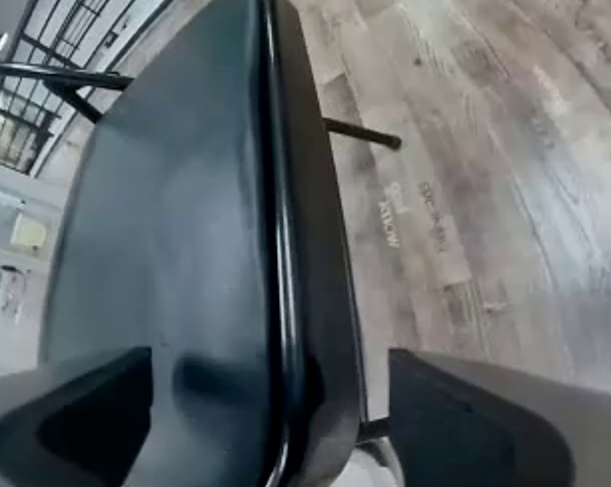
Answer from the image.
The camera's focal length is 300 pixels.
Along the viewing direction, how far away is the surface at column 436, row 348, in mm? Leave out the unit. 445
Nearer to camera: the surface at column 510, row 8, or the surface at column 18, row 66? surface at column 18, row 66
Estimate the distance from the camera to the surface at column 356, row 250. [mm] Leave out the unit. 556
